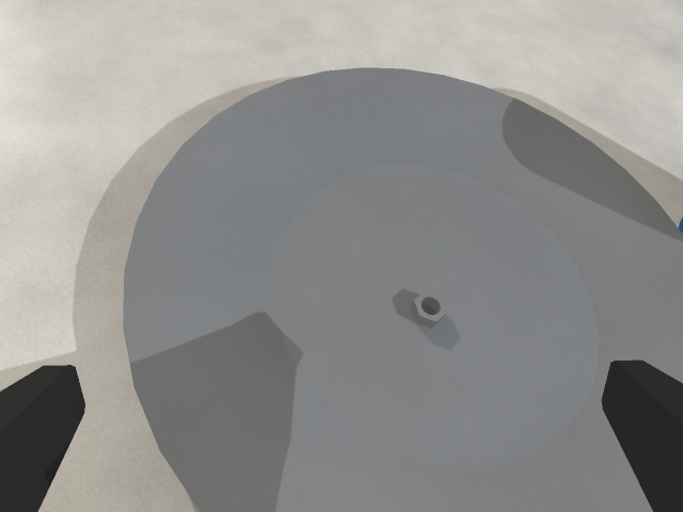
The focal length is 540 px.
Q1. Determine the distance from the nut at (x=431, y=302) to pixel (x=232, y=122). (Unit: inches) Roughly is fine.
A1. Roughly 4 inches in a straight line.

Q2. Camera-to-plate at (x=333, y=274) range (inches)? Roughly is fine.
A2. Roughly 7 inches.

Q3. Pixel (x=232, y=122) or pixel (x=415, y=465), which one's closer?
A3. Pixel (x=415, y=465) is nearer.

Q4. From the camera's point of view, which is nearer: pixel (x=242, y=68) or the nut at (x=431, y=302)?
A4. Pretty sure it's the nut at (x=431, y=302).

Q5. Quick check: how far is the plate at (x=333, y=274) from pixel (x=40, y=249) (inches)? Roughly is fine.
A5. approx 4 inches

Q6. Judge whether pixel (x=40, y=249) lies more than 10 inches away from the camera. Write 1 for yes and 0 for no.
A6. 0

